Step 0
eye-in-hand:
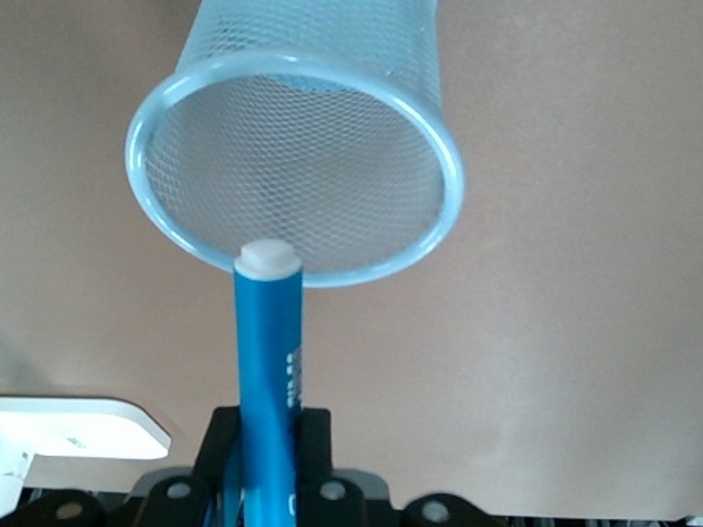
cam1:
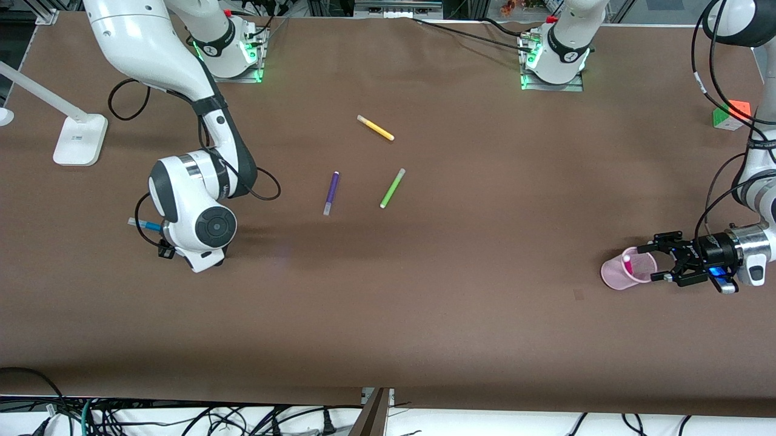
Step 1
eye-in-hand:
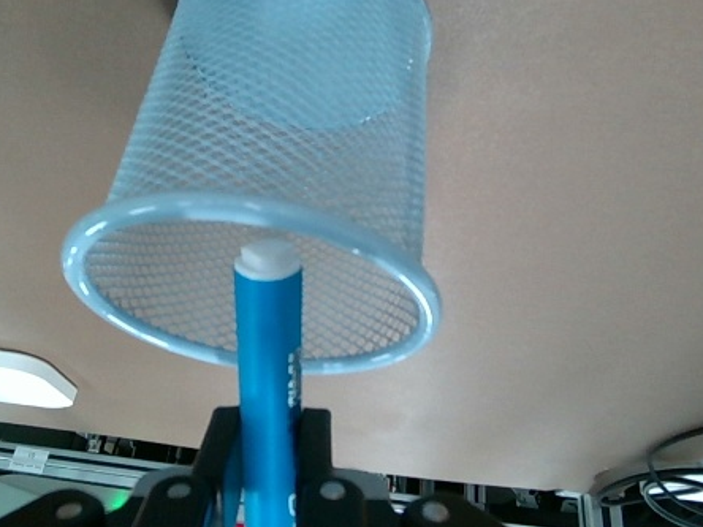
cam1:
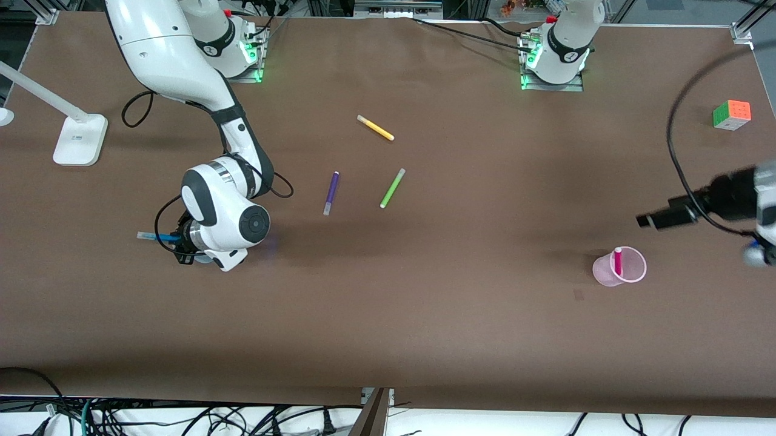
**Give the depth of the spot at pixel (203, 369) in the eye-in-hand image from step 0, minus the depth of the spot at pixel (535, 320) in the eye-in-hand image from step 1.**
12.4 cm.

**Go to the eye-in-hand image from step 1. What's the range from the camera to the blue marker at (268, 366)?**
Around 13.5 cm.

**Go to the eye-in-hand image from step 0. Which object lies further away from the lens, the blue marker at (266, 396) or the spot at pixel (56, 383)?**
The spot at pixel (56, 383).

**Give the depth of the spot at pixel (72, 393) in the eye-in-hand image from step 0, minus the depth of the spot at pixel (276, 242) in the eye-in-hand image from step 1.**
41.6 cm.

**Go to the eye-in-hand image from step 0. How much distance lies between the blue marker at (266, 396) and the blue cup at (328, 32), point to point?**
Around 8.3 cm.

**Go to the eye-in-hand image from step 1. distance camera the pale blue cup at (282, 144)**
Around 12.0 cm.

